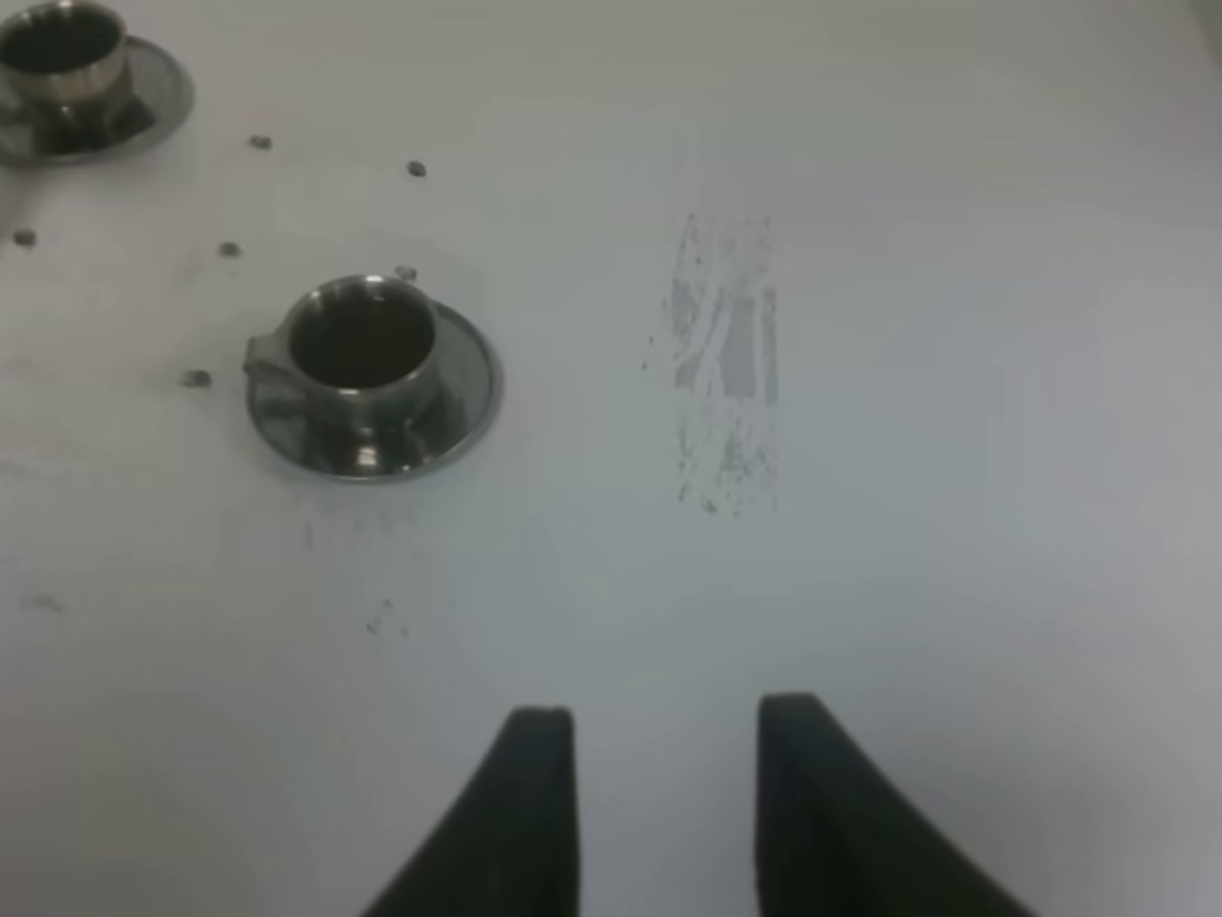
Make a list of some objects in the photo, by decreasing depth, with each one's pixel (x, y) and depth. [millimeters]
metal saucer: [161, 98], 549 mm
metal cup: [65, 62], 529 mm
metal saucer: [466, 404], 451 mm
metal cup: [361, 350], 437 mm

